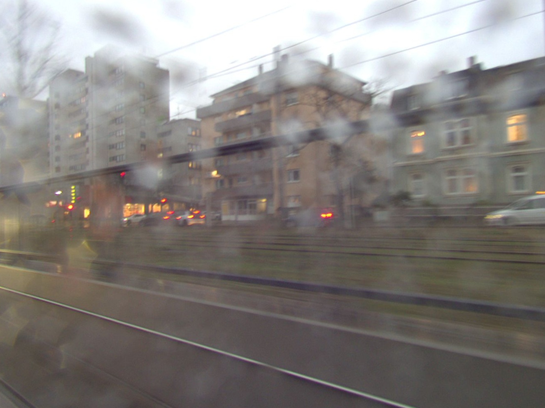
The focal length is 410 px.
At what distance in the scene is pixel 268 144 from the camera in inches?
1844

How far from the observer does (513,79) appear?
1.68 m

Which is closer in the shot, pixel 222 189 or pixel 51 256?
pixel 51 256

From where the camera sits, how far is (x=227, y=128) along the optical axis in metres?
50.6

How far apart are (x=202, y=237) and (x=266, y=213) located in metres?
32.3

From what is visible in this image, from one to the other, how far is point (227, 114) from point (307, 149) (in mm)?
15162

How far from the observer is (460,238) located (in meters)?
11.7

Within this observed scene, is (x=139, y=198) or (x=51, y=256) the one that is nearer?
(x=51, y=256)

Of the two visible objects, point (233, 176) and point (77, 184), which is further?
point (77, 184)

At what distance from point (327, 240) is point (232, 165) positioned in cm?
4075

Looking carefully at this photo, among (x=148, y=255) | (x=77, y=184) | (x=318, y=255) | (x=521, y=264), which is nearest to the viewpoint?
(x=521, y=264)

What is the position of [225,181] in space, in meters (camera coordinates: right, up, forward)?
(-6.06, 2.83, 53.10)

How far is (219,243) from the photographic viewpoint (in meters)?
13.0

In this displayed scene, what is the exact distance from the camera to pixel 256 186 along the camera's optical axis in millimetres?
47511

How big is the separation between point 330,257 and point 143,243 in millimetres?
7498

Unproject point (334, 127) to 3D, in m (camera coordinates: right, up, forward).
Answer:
(6.88, 8.37, 46.17)

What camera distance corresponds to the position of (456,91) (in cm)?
185

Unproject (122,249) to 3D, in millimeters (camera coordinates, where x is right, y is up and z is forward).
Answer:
(-4307, -1273, 11652)

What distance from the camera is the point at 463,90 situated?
72.6 inches

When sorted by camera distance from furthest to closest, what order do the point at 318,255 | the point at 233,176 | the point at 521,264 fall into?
the point at 233,176
the point at 318,255
the point at 521,264

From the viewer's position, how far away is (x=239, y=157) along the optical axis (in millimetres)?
51581

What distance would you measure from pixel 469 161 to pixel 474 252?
1099 inches

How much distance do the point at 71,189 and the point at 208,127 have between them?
2625 cm
